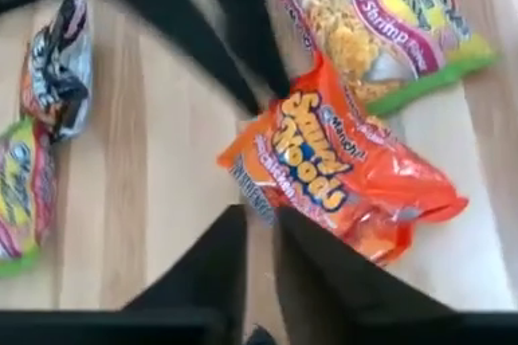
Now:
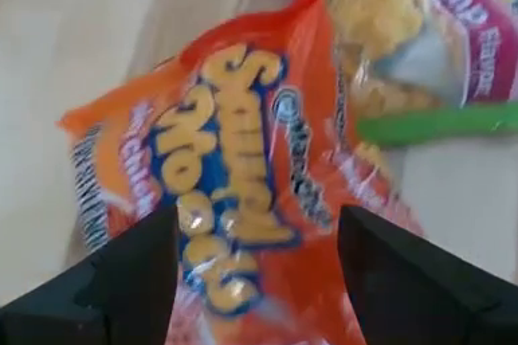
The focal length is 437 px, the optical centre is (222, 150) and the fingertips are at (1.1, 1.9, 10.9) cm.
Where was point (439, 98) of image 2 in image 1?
[403, 81]
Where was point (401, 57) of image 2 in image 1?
[374, 69]
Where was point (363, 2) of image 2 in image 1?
[346, 48]
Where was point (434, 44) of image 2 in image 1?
[388, 58]
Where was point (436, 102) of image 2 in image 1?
[403, 83]
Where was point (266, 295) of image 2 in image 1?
[348, 193]
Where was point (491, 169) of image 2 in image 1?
[450, 104]
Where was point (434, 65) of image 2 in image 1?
[392, 67]
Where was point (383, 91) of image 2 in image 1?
[372, 88]
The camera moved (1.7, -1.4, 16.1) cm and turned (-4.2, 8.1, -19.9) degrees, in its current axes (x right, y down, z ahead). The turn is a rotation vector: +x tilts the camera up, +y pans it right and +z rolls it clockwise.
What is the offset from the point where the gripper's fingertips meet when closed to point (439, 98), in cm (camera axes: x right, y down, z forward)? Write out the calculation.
Same point in image 1: (403, 81)
Lens distortion: small
Corrected for the turn = (403, 81) rotated by (4.2, -8.1, 19.9) degrees = (354, 106)
Parallax in x = 354 - 439 = -85 px
Pixels from centre = 354 - 222 = 132 px
Depth = (focal length * move right - pixels from centre * move ahead) / parallax = (437 * 1.7 - 132 * 16.1) / (-85) = (742.9 - 2125.2) / (-85) = -1382.3 / (-85) = 16.3 cm
Right of the camera = (x - centre x) * depth / focal length = (439 - 222) * 16.3 / 437 = 8.1 cm
Down from the camera = (y - centre y) * depth / focal length = (98 - 150) * 16.3 / 437 = -1.9 cm
Offset = (right, down, depth) - fingertips = (8.1, -1.9, 16.3) - (1.1, 1.9, 10.9) = (7.0, -3.8, 5.4) cm
Between the fingers? no
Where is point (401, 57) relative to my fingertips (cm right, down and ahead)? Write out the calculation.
Same point in image 1: (374, 69)
Lens distortion: small
Corrected for the turn = (374, 69) rotated by (4.2, -8.1, 19.9) degrees = (333, 85)
Parallax in x = 333 - 401 = -68 px
Pixels from centre = 333 - 222 = 111 px
Depth = (focal length * move right - pixels from centre * move ahead) / parallax = (437 * 1.7 - 111 * 16.1) / (-68) = (742.9 - 1787.1) / (-68) = -1044.2 / (-68) = 15.4 cm
Right of the camera = (x - centre x) * depth / focal length = (401 - 222) * 15.4 / 437 = 6.3 cm
Down from the camera = (y - centre y) * depth / focal length = (57 - 150) * 15.4 / 437 = -3.3 cm
Offset = (right, down, depth) - fingertips = (6.3, -3.3, 15.4) - (1.1, 1.9, 10.9) = (5.2, -5.2, 4.5) cm
Between the fingers? no
